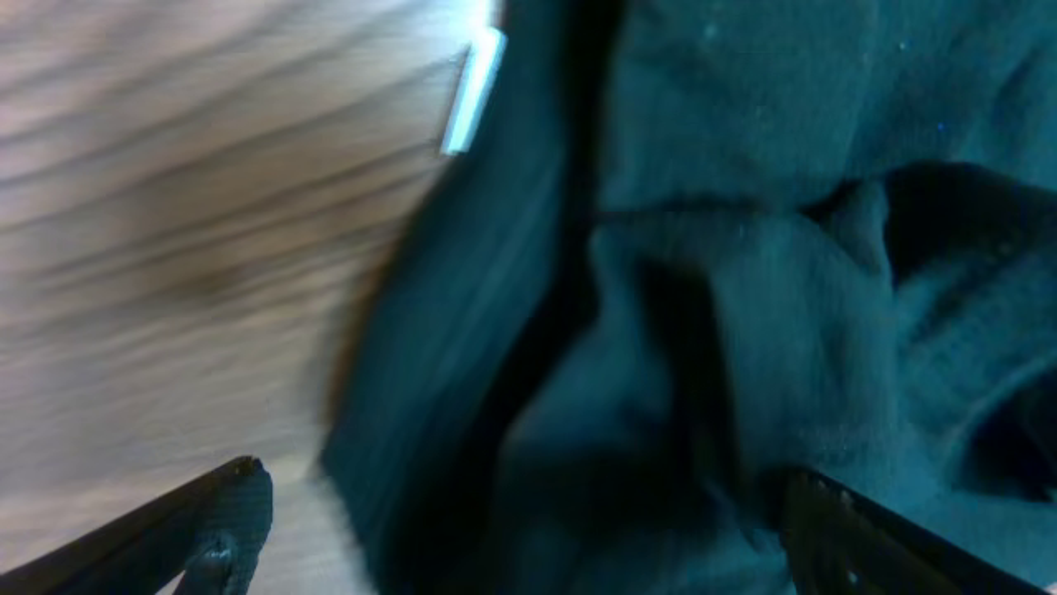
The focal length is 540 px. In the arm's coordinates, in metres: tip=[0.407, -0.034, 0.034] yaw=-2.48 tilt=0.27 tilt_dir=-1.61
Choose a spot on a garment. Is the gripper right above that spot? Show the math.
Garment: pixel (720, 290)
Spot straight below the gripper: (499, 396)
Offset right in the image ≈ 0.042 m
Offset up in the image ≈ 0.032 m
Image right, in the arm's axes = (cos(yaw), sin(yaw)) = (cos(-2.48), sin(-2.48)) = (-0.789, -0.614)
Image up, in the arm's axes = (-sin(yaw), cos(yaw)) = (0.614, -0.789)
Move = offset right × image right + offset up × image up = 0.042 × (-0.789, -0.614) + 0.032 × (0.614, -0.789) = (-0.013, -0.051) m
Goal = tip + move = (0.407, -0.034) + (-0.013, -0.051) = (0.394, -0.085) m
Length of the move = √((-0.013)² + (-0.051)²) = 0.053 m
Lined up (within 0.02 m)? 0.053 ≥ 0.02, so no
